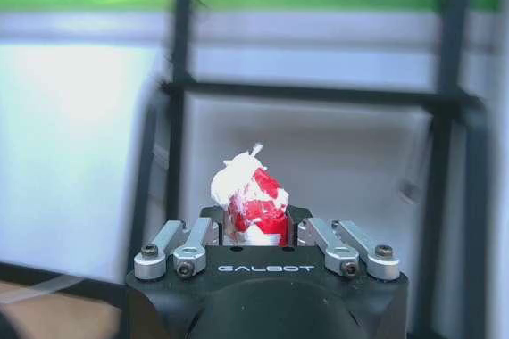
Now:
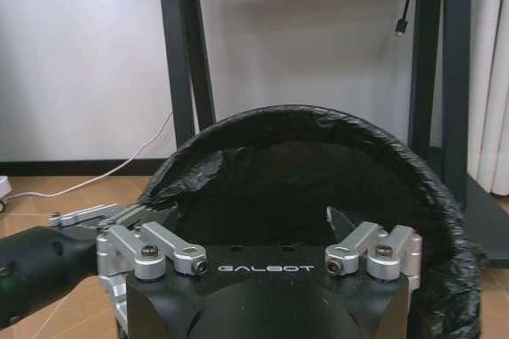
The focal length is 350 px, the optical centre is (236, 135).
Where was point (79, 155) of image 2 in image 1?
[19, 259]
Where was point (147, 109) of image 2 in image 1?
[110, 221]
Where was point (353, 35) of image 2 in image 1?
[352, 184]
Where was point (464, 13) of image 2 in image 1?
[486, 198]
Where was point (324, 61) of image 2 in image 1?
[317, 206]
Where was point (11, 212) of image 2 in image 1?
out of view
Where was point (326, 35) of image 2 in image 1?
[322, 179]
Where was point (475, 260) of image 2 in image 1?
out of view
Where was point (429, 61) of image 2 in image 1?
[439, 235]
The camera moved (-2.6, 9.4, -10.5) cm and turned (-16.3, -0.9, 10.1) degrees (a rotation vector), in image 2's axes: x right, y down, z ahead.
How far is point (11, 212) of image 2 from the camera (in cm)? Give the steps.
In image 1: out of view, so can't triangulate
Depth by eye ≈ 101.1 cm
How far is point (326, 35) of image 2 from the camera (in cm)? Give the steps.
In image 1: (322, 179)
Lens distortion: small
With the camera's turn undone = (322, 179) rotated by (16.3, 0.9, -10.1) degrees = (326, 63)
Disparity in y = 63 - 35 = 28 px
Pixels from centre = 63 - 135 = -72 px
Depth = (focal length * move down - pixels from centre * move ahead) / disparity = (350 * 9.4 - (-72) * (-10.5)) / 28 = (3290 - 756) / 28 = 2534 / 28 = 90.5 cm
